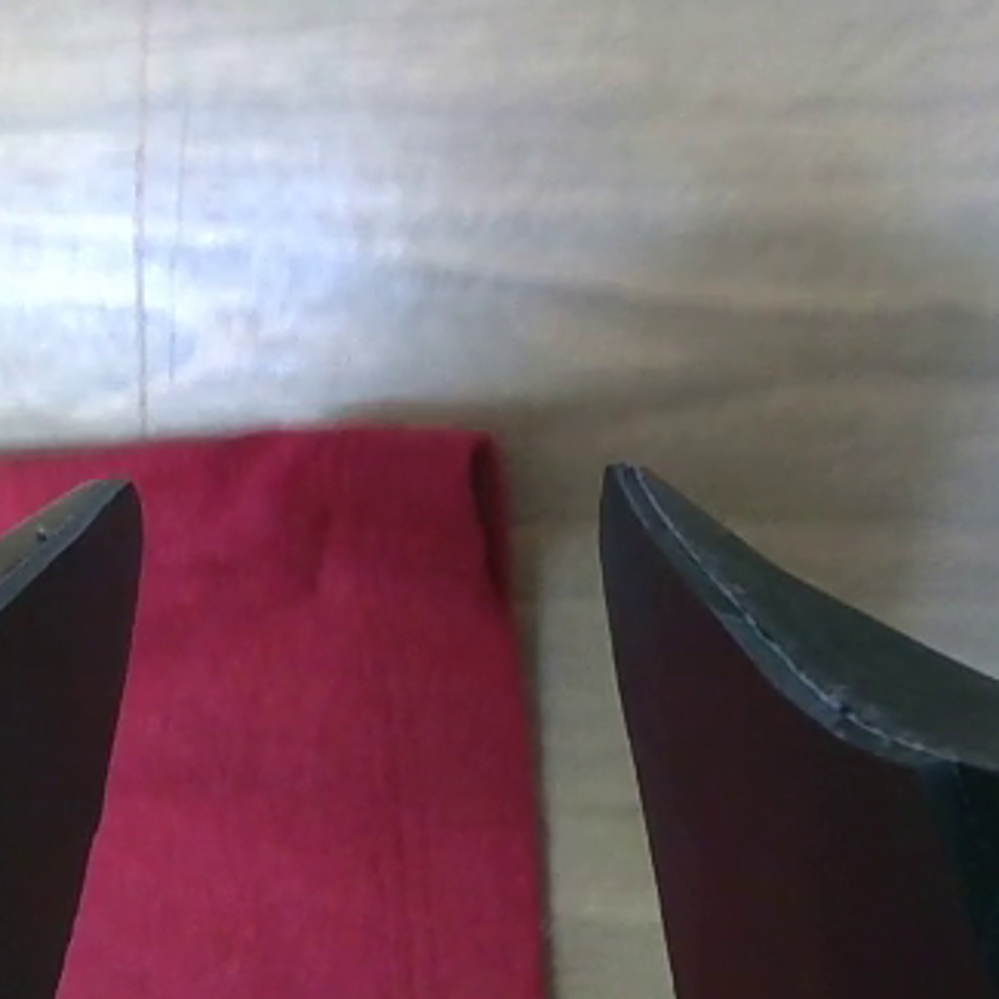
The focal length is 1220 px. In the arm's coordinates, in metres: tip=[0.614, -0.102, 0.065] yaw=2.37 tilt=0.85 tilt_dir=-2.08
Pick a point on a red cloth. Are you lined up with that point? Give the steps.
Red cloth: pixel (318, 852)
Going straight down, the gripper lands at: (421, 467)
Error right in the picture ≈ -0.019 m
Error up in the picture ≈ -0.061 m
Picture right, in the arm's axes = (cos(yaw), sin(yaw)) = (cos(2.37), sin(2.37)) = (-0.717, 0.697)
Picture up, in the arm's axes = (-sin(yaw), cos(yaw)) = (-0.697, -0.717)
Move = error right × picture right + error up × picture up = -0.019 × (-0.717, 0.697) + (-0.061) × (-0.697, -0.717) = (0.056, 0.030) m
New position = tip + move = (0.614, -0.102) + (0.056, 0.030) = (0.670, -0.072) m
Length of the move = √(0.056² + 0.030²) = 0.064 m
Lined up (within 0.02 m)? 0.064 ≥ 0.02, so no
